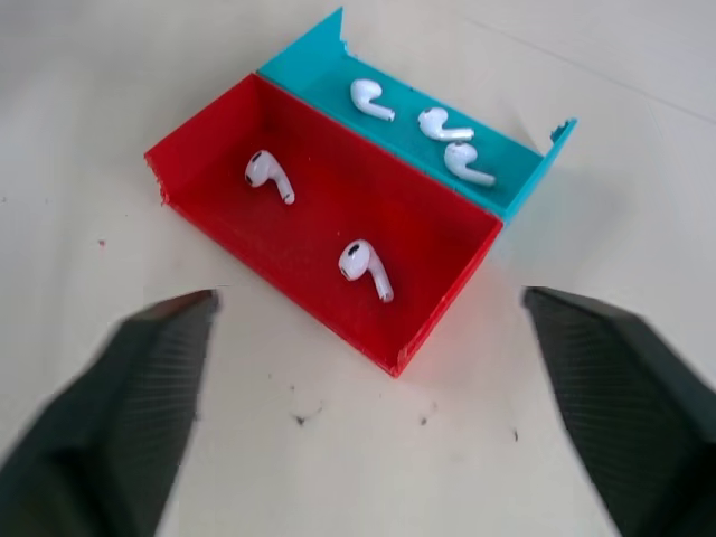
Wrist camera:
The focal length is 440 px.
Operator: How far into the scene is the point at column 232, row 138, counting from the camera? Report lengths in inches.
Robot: In this image, the depth of the point at column 232, row 138 is roughly 10.7 in.
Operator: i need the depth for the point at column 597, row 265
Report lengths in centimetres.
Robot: The z-distance from the camera to the point at column 597, row 265 is 24.8 cm.
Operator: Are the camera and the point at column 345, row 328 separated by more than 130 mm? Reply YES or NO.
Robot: YES
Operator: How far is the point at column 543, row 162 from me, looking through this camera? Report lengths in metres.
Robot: Measured from the camera, the point at column 543, row 162 is 0.254 m away.
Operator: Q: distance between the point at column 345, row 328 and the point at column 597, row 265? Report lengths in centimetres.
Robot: The estimated distance from the point at column 597, row 265 to the point at column 345, row 328 is 14.8 cm.
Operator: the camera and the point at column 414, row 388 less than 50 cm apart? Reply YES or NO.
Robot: YES
